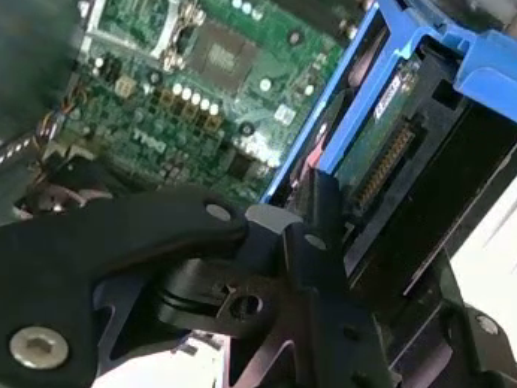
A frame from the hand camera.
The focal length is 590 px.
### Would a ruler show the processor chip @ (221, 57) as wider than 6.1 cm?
no

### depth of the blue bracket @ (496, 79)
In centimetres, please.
11.8 cm

